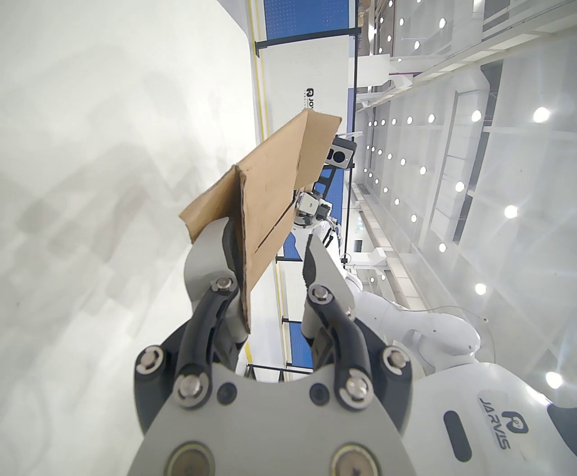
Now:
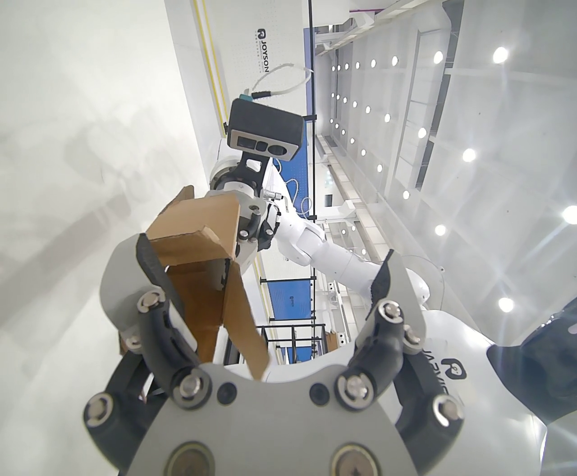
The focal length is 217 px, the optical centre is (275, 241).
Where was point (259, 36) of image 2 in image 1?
[308, 94]
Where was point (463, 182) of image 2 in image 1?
[506, 239]
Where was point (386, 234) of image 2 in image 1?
[419, 287]
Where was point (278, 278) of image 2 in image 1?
[300, 320]
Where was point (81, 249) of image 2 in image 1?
[170, 251]
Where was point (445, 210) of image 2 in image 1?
[486, 267]
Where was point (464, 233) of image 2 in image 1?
[508, 293]
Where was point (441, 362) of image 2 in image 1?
[501, 415]
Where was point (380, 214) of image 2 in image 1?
[413, 265]
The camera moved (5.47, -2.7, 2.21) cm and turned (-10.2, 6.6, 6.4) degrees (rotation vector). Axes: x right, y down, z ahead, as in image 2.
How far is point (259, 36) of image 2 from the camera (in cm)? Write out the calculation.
Same point in image 1: (308, 94)
Lens distortion: too large to triangulate
Depth ≈ 220.4 cm
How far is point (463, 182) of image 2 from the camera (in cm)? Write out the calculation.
Same point in image 1: (506, 239)
Lens distortion: too large to triangulate
Depth ≈ 363.1 cm
